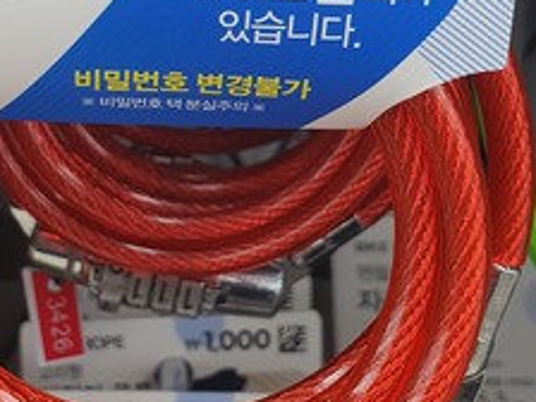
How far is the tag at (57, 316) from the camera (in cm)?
25.3
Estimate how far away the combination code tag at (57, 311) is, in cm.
25.3
